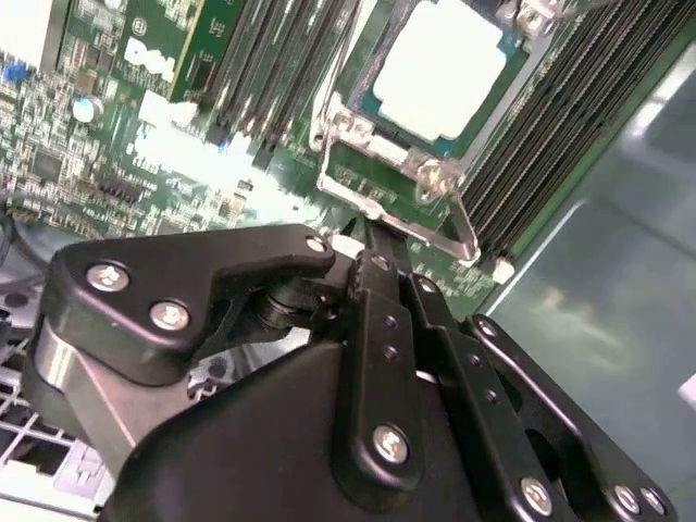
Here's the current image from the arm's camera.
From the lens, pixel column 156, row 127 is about 7.3 inches away.
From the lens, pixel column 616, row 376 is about 6.0 inches away.
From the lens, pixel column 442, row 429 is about 3.2 inches away.
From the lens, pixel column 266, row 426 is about 2.5 inches away.
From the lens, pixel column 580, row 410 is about 3.9 inches away.
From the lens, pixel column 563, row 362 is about 6.9 inches away.
